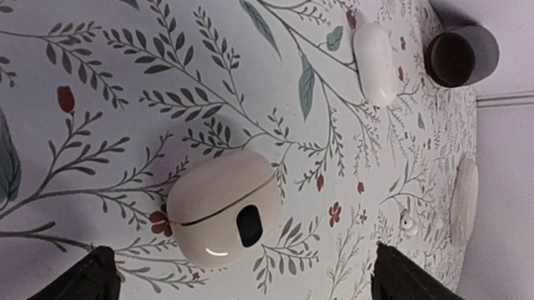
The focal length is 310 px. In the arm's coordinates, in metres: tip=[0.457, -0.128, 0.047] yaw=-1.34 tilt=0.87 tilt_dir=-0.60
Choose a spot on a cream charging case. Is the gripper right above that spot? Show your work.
Cream charging case: at (225, 204)
Spot straight below the gripper: (204, 248)
Offset right in the image ≈ 0.007 m
Offset up in the image ≈ 0.018 m
Image right, in the arm's axes = (cos(yaw), sin(yaw)) = (cos(-1.34), sin(-1.34)) = (0.229, -0.973)
Image up, in the arm's axes = (-sin(yaw), cos(yaw)) = (0.973, 0.229)
Move = offset right × image right + offset up × image up = 0.007 × (0.229, -0.973) + 0.018 × (0.973, 0.229) = (0.019, -0.003) m
New position = tip + move = (0.457, -0.128) + (0.019, -0.003) = (0.476, -0.131) m
Length of the move = √(0.019² + (-0.003)²) = 0.019 m
Lined up (within 0.02 m)? 0.019 < 0.02, so yes
